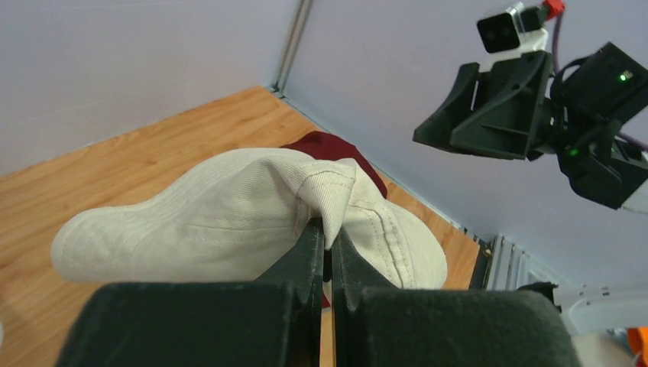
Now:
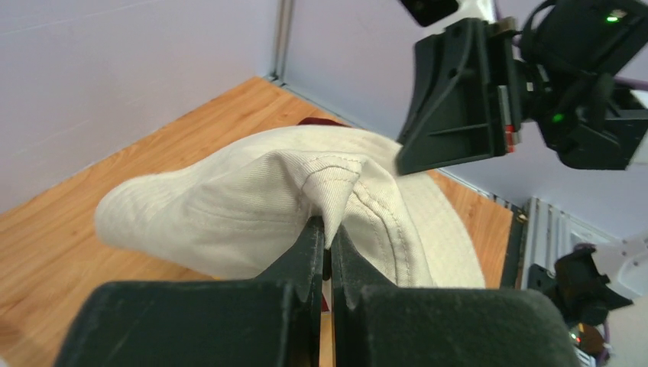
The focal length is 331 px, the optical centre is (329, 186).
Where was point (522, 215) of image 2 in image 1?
[488, 250]
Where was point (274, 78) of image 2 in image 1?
[275, 90]
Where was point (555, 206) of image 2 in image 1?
[518, 246]
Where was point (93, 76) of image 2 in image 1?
[112, 61]
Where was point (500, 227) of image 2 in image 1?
[467, 258]
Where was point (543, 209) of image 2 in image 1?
[507, 247]
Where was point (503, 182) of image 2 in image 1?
[476, 216]
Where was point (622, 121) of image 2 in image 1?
moved
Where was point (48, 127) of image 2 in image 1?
[59, 101]
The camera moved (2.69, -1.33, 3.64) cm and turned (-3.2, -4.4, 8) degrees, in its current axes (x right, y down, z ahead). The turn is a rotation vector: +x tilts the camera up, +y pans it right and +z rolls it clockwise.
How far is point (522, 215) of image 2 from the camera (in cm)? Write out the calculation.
Match in image 1: (488, 250)
Lens distortion: small
Corrected for the turn = (488, 250) rotated by (3.2, 4.4, -8) degrees = (526, 208)
Parallax in y = 208 - 215 = -7 px, too small to triangulate
Depth by eye ≈ 75.0 cm
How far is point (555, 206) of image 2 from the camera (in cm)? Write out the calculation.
Match in image 1: (518, 246)
Lens distortion: small
Corrected for the turn = (518, 246) rotated by (3.2, 4.4, -8) degrees = (558, 200)
Parallax in y = 200 - 206 = -6 px, too small to triangulate
Depth by eye ≈ 77.3 cm
